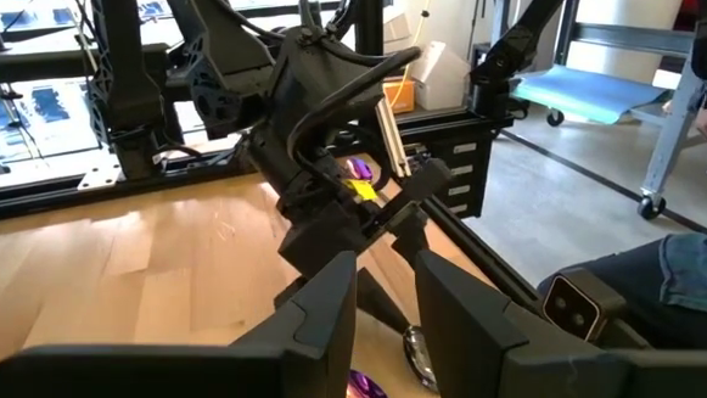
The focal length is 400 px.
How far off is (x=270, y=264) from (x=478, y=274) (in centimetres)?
21.7

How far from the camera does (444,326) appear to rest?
8.2 centimetres

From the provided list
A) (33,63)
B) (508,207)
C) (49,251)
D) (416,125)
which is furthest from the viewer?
(508,207)

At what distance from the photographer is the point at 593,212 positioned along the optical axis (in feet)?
6.49

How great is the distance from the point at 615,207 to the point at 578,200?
0.547ft

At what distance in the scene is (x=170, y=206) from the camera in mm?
537

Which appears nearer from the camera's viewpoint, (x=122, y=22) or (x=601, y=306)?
(x=601, y=306)

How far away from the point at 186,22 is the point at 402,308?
0.32 metres

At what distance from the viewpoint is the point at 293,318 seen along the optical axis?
0.07m

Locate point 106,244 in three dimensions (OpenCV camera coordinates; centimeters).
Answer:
(-29.7, 5.4, 46.6)

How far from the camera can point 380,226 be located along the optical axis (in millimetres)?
294

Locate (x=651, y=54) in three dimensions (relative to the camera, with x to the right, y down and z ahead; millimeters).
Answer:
(1944, -945, 2566)

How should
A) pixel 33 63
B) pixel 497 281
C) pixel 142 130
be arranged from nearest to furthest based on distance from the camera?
pixel 497 281 → pixel 142 130 → pixel 33 63

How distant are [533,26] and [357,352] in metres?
0.59

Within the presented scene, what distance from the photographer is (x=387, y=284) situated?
389 millimetres

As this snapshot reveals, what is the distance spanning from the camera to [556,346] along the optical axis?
59 millimetres

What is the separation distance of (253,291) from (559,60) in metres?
3.23

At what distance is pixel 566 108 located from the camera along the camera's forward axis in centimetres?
236.8

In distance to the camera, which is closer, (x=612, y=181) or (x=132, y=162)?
(x=132, y=162)

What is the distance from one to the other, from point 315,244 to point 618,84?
9.541 ft

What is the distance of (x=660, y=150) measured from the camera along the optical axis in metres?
1.83

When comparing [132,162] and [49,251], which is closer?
[49,251]

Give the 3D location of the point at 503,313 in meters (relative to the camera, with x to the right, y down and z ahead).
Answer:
(0.026, 0.020, 0.070)
